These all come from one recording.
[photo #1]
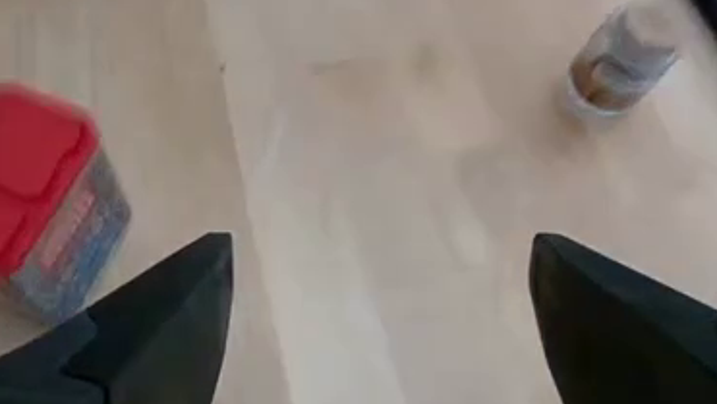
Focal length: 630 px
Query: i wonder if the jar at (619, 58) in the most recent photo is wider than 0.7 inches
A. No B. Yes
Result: B
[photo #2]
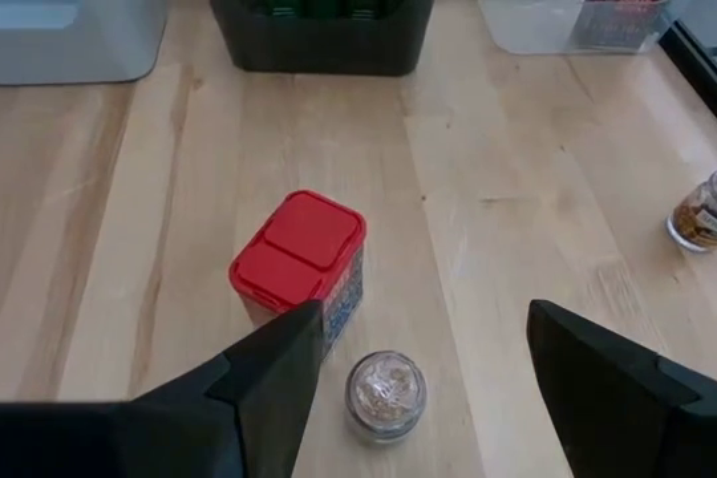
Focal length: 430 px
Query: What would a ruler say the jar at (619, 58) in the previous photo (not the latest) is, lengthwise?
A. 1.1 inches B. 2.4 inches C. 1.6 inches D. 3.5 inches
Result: B
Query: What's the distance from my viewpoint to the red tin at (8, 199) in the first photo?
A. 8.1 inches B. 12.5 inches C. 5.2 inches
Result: A
